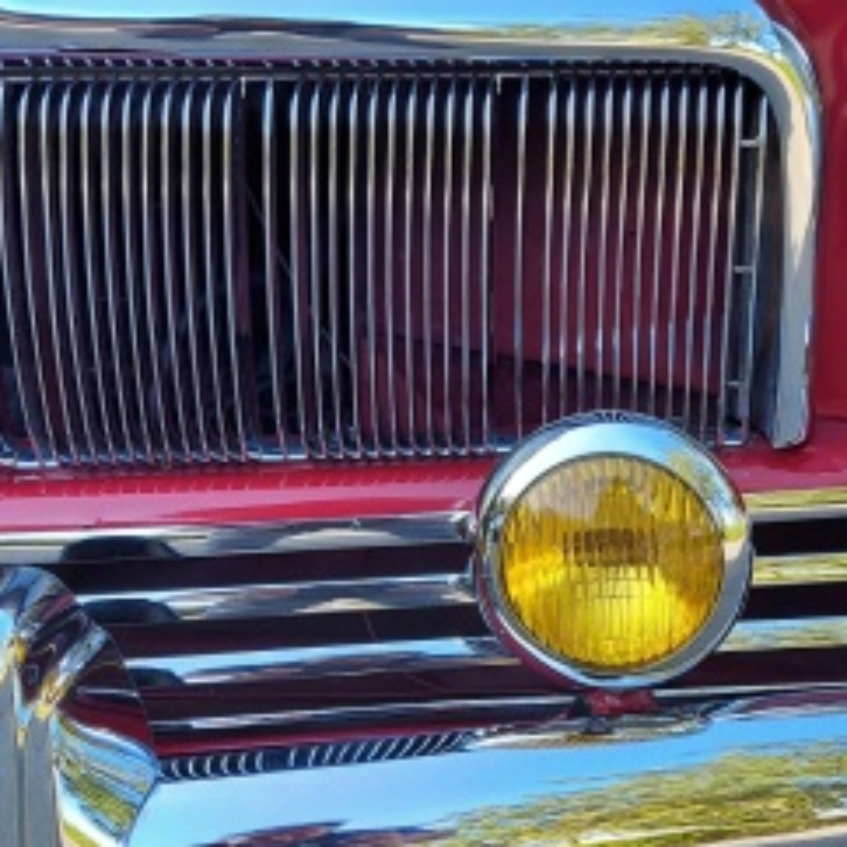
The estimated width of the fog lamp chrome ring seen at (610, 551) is 117mm.
